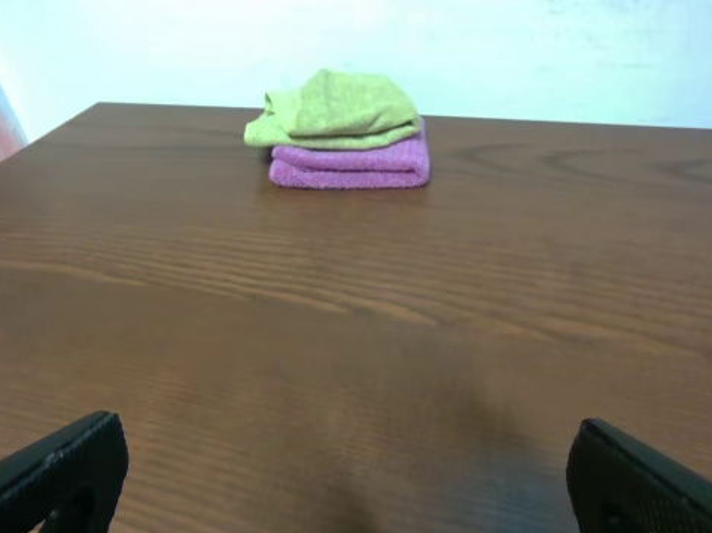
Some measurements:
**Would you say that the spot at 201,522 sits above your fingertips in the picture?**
No

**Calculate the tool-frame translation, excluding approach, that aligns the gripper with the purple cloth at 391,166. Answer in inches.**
Right by 1.7 in, then down by 1.5 in

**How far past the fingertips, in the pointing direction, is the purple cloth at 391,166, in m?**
0.367 m

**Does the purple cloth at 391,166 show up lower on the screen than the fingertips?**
No

